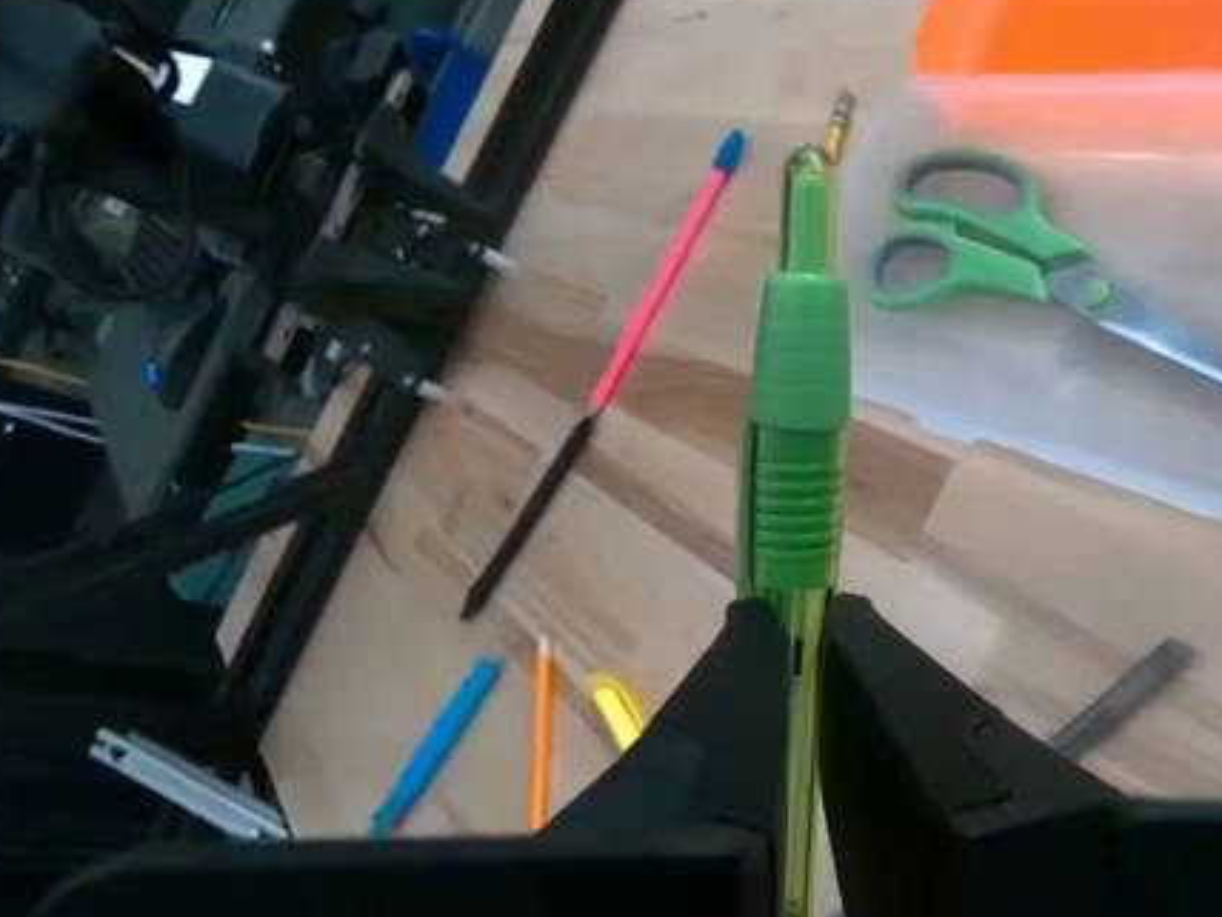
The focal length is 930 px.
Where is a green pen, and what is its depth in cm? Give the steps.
Position in the image: (792, 458)
Edge pixels: (737, 563), (837, 569)
Size in pixels = √((837 − 737)² + (569 − 563)²) = 100 px
True size ≈ 1.1 cm
Depth = focal length × true size / size in pixels = 930 × 1.1 / 100 = 10.2 cm
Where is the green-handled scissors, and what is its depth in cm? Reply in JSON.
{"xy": [1003, 247], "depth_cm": 35.1}
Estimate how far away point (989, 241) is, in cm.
35.6
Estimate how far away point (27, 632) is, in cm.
59.9
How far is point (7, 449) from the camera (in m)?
3.064
